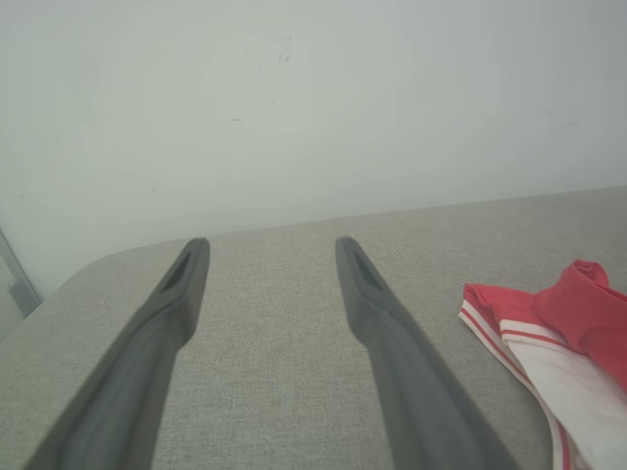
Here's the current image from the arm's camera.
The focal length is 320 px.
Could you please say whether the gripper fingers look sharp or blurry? The gripper fingers look somewhat blurry, especially toward the bottom of the photo.
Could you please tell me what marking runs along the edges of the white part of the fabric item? It has red stripes running along its edges.
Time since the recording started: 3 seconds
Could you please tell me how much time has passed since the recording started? It has been 3 seconds since the recording started.
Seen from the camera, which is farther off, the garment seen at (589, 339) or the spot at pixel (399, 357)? garment seen at (589, 339)
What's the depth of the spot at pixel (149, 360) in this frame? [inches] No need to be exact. 3
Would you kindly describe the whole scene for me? Two grey gripper fingers reach in from the bottom of the view over a grey, fabric-like surface. A crumpled red and white piece of cloth lies on the right side, and a plain pale wall stands behind.
